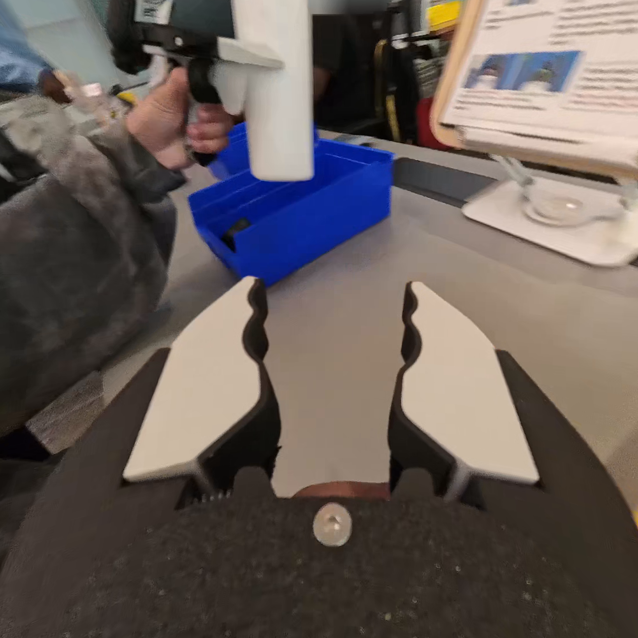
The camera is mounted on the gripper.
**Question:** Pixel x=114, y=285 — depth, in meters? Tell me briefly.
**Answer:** Its depth is about 0.393 m.

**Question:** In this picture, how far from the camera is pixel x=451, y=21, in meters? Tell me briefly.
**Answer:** Looks like 2.268 m.

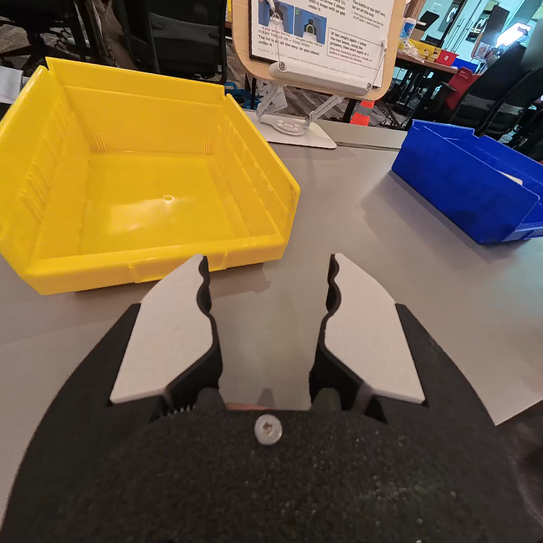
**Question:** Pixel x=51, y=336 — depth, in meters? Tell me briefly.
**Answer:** Its depth is about 0.179 m.

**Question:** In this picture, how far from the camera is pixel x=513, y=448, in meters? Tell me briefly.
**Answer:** Looks like 0.207 m.

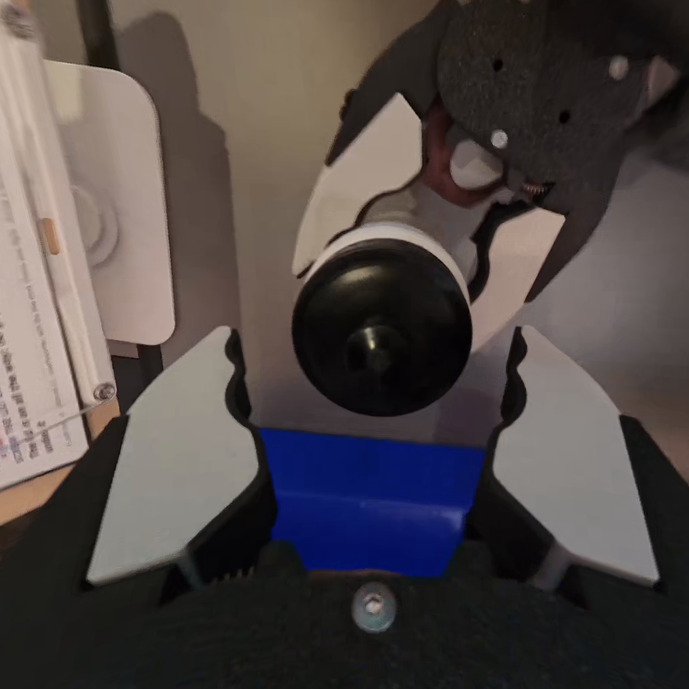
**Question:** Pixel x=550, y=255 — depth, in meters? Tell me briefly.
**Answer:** Its depth is about 0.153 m.

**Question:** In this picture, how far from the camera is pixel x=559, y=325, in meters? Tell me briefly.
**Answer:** Looks like 0.322 m.

